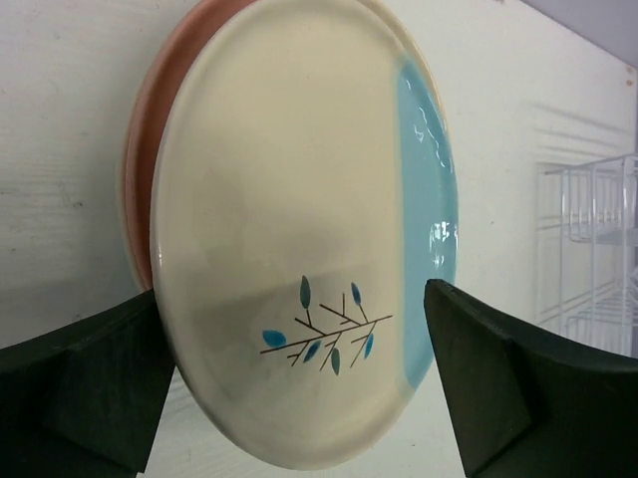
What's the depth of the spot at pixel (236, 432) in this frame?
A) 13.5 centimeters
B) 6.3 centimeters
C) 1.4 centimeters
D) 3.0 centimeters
A
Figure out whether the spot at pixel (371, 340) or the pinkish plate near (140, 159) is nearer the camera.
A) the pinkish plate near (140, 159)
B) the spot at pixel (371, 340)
A
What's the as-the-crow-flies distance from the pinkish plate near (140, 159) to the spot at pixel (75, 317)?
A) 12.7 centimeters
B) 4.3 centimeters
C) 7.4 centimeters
C
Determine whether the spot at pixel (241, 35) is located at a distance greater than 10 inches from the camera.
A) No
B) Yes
A
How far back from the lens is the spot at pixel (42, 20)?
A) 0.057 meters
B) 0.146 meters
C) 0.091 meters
B
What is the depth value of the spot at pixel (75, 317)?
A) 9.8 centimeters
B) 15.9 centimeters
B
